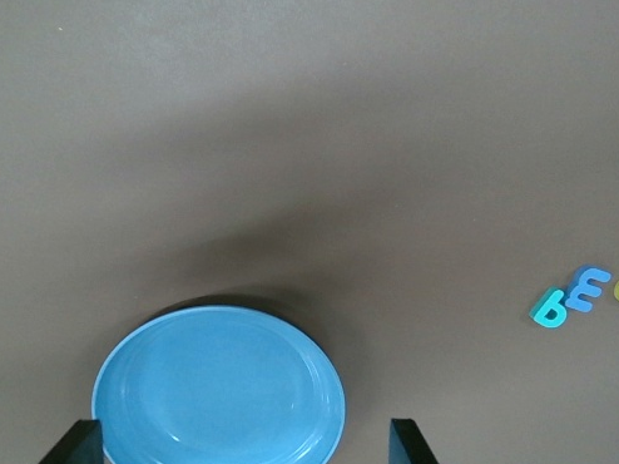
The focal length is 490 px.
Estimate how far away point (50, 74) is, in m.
0.309
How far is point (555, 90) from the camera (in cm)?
33.0
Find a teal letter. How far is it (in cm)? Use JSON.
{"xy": [548, 312], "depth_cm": 38.7}
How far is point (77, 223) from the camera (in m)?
0.345
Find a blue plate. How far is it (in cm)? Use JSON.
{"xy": [219, 400], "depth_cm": 39.9}
